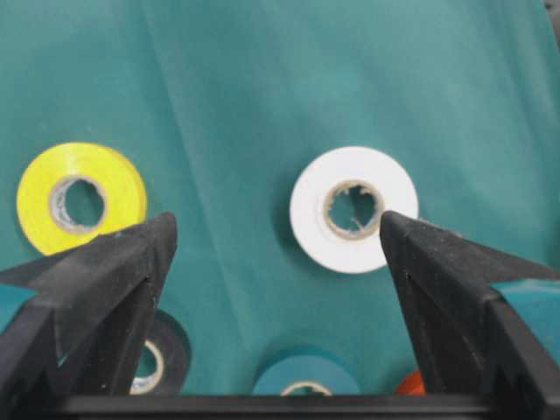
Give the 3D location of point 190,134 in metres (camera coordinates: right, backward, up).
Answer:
(-0.052, -0.352, 0.045)

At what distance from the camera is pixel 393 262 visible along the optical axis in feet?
0.50

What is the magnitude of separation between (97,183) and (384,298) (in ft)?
0.64

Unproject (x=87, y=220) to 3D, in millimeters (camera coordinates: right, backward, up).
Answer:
(-118, -356, -9)

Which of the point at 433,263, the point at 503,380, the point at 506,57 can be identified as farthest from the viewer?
the point at 506,57

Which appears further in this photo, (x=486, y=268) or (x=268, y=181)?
(x=268, y=181)

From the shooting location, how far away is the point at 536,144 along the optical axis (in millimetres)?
346

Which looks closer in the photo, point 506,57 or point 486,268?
point 486,268

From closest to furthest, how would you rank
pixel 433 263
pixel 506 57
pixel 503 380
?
pixel 503 380 → pixel 433 263 → pixel 506 57

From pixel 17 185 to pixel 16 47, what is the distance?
87mm

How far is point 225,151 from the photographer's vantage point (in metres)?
0.35

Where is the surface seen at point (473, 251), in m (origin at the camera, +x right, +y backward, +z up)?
(0.045, -0.123, -0.010)

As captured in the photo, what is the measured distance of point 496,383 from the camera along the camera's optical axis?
0.10 m

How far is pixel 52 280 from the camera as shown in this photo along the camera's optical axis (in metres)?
0.10

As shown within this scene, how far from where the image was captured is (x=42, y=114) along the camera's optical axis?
1.161 ft

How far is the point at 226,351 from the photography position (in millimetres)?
364

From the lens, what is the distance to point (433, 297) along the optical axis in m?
0.12

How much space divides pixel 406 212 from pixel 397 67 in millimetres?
90

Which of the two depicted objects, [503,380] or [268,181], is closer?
[503,380]

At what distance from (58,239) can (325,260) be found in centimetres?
16.5

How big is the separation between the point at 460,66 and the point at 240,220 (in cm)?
16.8

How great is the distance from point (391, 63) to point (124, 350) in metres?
0.27

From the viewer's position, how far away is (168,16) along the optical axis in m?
0.35
